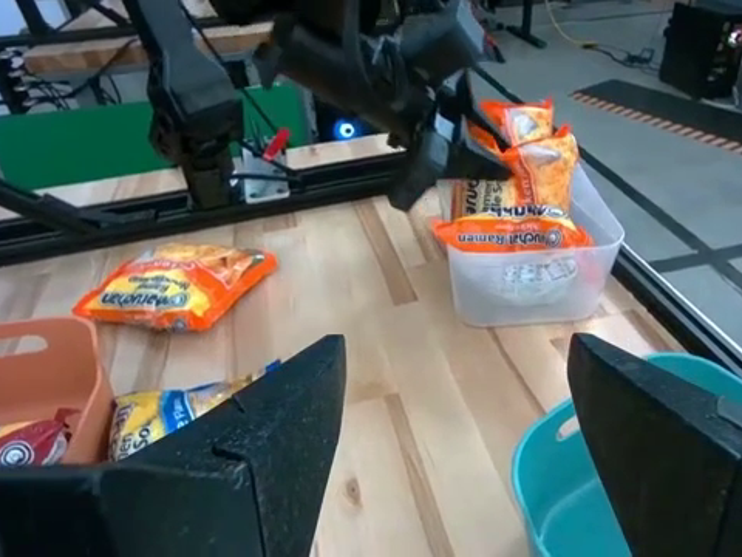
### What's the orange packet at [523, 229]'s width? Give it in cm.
3.3 cm

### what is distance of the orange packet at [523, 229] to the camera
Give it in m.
0.381 m

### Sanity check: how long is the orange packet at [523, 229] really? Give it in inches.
4.1 in

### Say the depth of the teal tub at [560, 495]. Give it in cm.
29.9 cm

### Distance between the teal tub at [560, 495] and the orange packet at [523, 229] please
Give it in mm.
185 mm

